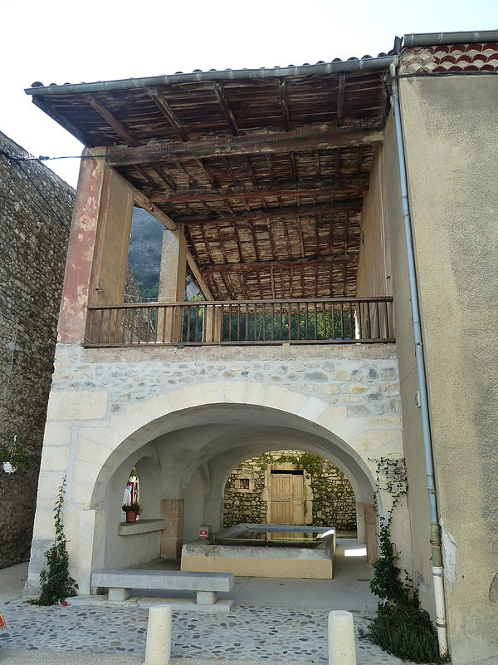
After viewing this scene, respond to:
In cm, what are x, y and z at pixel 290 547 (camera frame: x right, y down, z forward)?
(70, 360, 867)

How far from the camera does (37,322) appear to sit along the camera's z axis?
953 centimetres

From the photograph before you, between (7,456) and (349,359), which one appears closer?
(349,359)

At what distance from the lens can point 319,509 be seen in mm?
16094

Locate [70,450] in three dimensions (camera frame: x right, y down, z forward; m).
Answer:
(-2.26, 1.49, 6.54)

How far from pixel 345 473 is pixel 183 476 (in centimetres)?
363

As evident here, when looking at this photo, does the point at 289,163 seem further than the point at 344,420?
Yes

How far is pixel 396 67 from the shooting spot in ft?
19.2

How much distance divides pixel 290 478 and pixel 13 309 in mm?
10502

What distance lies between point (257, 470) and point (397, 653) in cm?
1221

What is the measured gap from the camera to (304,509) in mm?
15992

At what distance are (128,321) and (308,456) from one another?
301 inches

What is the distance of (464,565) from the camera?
4.28 metres

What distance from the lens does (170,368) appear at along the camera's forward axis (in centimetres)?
663

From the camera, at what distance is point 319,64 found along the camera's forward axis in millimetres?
6047

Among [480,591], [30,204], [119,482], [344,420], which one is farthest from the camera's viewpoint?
[30,204]

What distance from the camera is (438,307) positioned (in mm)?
4945

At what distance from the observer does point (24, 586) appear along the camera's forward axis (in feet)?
20.9

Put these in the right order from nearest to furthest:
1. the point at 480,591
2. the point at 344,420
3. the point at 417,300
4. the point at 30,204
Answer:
1. the point at 480,591
2. the point at 417,300
3. the point at 344,420
4. the point at 30,204

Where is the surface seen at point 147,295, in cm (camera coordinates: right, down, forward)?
(-557, -202, 2828)

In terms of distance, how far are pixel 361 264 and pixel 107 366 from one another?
19.7 ft

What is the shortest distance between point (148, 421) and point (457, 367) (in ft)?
12.2

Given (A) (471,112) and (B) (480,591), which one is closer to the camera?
(B) (480,591)
